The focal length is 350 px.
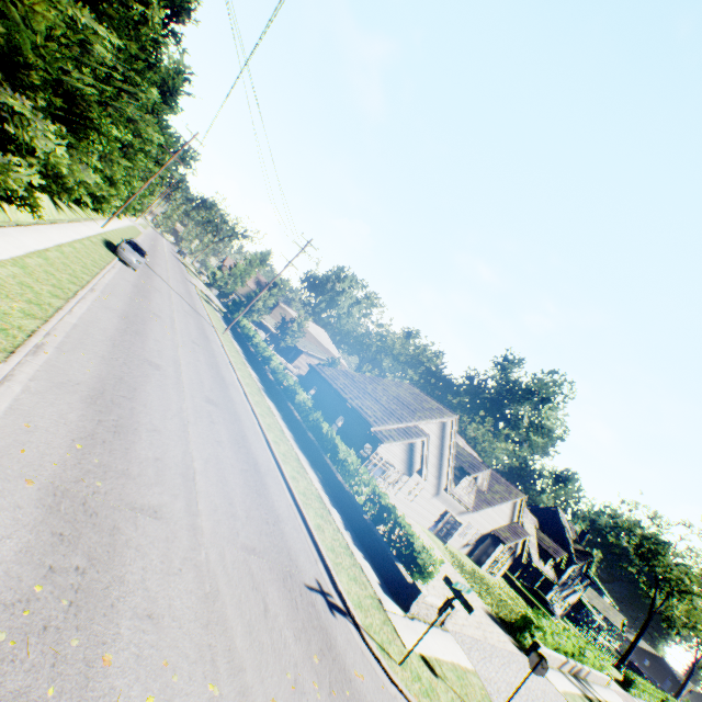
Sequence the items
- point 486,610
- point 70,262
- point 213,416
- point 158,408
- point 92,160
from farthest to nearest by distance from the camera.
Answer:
point 486,610, point 92,160, point 70,262, point 213,416, point 158,408

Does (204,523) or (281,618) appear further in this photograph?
(204,523)

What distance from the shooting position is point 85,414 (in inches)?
303

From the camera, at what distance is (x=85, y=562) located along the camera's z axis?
4.93 metres

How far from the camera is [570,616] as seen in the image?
58.2 meters

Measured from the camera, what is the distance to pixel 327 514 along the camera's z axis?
13.4 metres

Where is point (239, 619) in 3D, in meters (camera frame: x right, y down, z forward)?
(-1.95, 4.69, 6.14)

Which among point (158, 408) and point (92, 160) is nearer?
point (158, 408)

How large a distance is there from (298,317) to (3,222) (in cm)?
3562

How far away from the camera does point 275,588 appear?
7.62 m

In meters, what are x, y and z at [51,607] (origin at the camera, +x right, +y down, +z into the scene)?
(-3.55, 3.03, 4.16)

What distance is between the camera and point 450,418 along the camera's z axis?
79.6 ft

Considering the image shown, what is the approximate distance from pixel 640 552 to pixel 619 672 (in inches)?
666

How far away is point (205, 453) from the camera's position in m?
10.4

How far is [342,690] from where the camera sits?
21.6 feet

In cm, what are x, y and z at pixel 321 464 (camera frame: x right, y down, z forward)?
(-147, 576, 1780)

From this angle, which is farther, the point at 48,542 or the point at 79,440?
the point at 79,440

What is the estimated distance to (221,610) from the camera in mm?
6000

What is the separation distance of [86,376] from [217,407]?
5973 mm

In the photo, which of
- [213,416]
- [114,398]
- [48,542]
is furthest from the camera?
[213,416]

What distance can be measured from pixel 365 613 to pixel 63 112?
19.3m

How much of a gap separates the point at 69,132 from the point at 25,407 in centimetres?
1218

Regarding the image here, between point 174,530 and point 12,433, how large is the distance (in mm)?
3194
